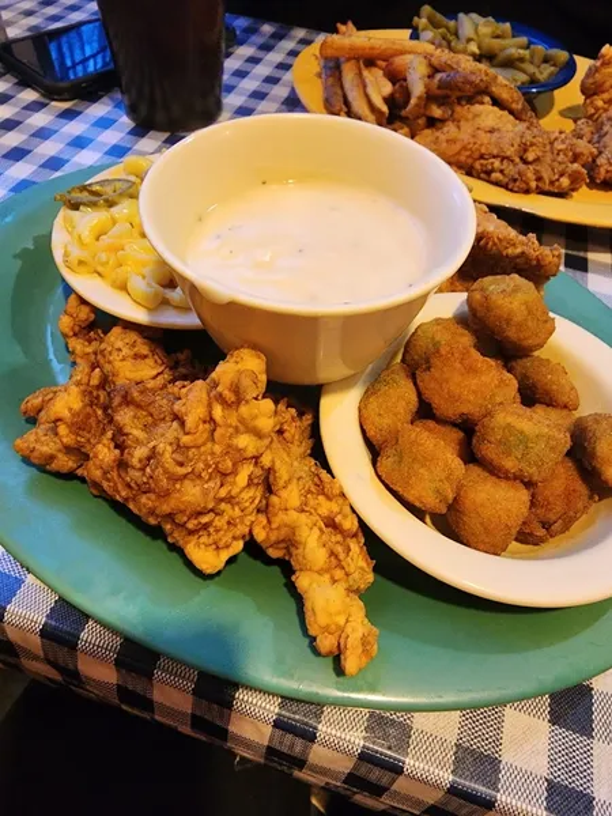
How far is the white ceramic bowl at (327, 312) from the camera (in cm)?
25.8
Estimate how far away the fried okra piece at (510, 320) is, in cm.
26.7
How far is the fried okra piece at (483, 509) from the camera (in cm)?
24.2
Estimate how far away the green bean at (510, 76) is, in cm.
53.6
